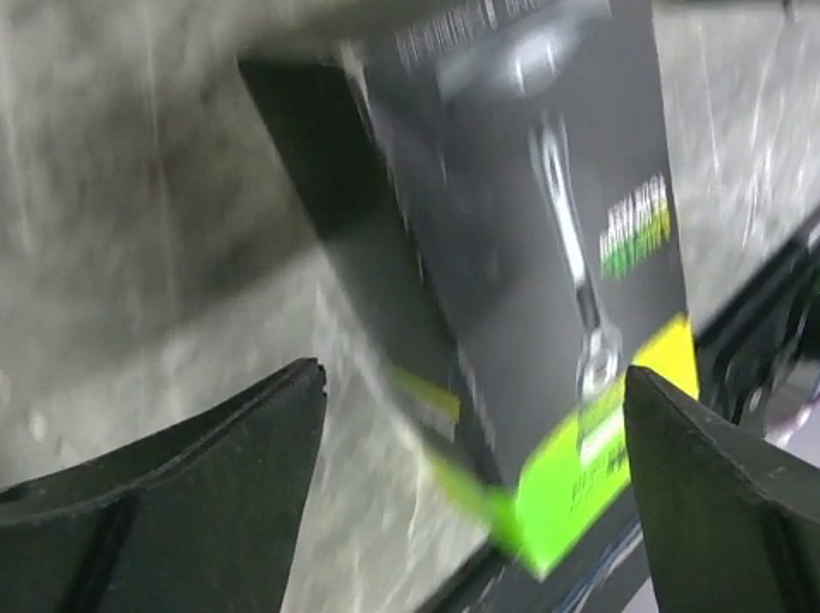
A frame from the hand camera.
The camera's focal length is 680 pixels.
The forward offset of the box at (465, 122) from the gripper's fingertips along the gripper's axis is 1.8 inches.
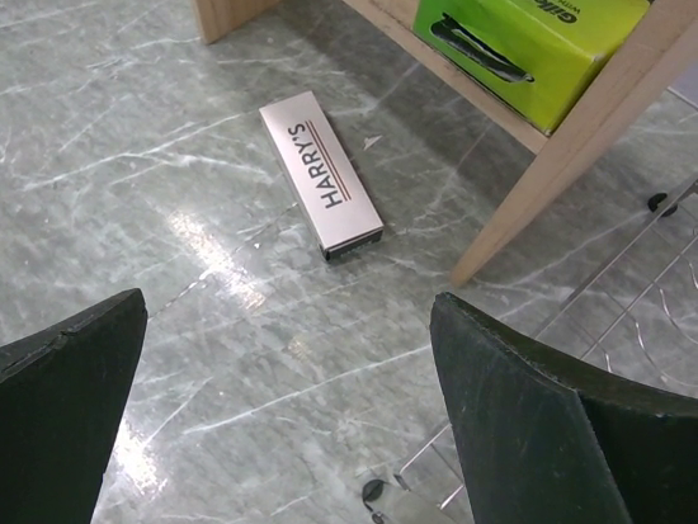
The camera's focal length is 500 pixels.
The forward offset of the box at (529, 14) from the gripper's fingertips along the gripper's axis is 5.6 inches.
